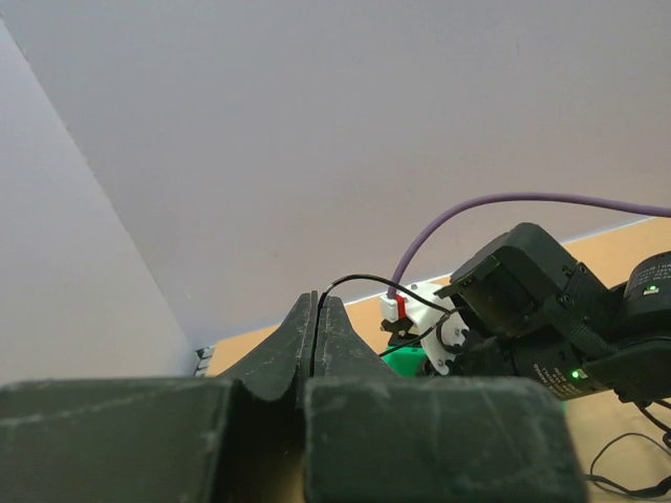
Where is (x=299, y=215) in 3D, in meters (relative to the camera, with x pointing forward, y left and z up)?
(0.663, 0.063, 0.068)

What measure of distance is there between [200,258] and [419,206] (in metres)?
0.373

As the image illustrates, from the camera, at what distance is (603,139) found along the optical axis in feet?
2.067

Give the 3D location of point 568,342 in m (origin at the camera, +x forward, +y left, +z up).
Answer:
(0.252, -0.143, -0.053)

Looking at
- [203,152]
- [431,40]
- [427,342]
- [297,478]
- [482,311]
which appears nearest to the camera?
[297,478]

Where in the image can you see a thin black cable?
(362, 277)

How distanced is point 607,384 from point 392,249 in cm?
47.6

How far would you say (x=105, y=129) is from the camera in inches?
23.15

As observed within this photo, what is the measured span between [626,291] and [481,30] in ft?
1.492

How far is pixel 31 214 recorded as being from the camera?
474 millimetres

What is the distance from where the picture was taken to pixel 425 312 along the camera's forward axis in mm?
335

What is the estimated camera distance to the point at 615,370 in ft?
0.741

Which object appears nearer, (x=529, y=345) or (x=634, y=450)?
(x=529, y=345)

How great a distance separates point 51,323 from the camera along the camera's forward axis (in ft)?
1.498

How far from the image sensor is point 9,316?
16.07 inches

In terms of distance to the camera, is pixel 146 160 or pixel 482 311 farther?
pixel 146 160

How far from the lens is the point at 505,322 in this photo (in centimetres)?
27.3

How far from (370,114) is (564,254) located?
406mm
